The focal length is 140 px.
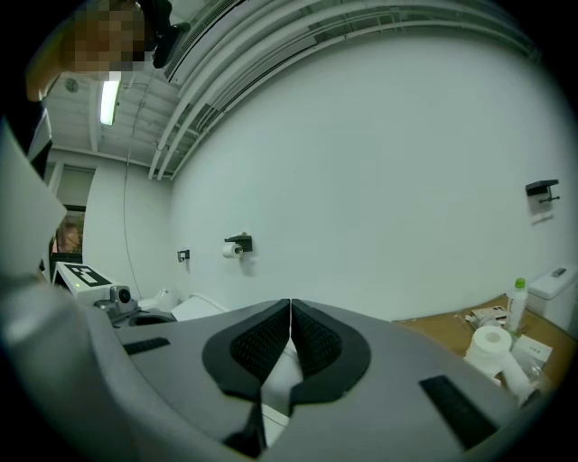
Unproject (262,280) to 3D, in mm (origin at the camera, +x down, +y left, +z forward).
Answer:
(293, 167, 769)

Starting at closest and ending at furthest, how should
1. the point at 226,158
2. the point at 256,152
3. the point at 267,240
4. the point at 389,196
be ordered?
the point at 389,196
the point at 267,240
the point at 256,152
the point at 226,158

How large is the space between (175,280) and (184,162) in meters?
1.93

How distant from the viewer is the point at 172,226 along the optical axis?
1.83 meters

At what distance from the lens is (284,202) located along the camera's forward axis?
71.4 centimetres

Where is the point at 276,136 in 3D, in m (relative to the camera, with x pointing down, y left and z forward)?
(-0.611, 0.089, 0.775)

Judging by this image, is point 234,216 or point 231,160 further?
point 231,160

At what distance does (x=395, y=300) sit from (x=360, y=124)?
79.8 centimetres

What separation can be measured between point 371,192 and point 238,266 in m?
0.89

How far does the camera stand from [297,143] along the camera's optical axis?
0.69 meters

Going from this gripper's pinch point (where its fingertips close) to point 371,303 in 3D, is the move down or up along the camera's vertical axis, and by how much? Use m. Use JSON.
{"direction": "down", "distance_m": 0.247}

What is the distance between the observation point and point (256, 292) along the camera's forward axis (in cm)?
79.1

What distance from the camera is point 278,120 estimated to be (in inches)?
30.73

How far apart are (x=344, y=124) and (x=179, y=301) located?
2825mm

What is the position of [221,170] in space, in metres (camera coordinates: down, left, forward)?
(-0.546, 0.617, 1.083)

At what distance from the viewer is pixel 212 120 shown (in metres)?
1.19

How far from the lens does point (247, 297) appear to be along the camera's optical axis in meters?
0.83

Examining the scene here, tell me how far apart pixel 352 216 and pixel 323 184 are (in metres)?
0.20

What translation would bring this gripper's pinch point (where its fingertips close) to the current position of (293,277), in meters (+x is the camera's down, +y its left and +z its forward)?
(0.182, -0.024, 0.556)

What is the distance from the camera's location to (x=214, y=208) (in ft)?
3.59

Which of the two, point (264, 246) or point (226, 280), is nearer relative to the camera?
point (264, 246)

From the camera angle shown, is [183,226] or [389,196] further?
[183,226]

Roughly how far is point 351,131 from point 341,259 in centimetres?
61.3

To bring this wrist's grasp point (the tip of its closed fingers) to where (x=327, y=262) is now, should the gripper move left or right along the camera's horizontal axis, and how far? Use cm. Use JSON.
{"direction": "right", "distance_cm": 17.0}

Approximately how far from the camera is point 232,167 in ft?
3.27

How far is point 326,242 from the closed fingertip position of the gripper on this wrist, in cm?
51.1

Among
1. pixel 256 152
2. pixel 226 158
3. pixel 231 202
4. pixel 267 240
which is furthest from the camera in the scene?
pixel 226 158
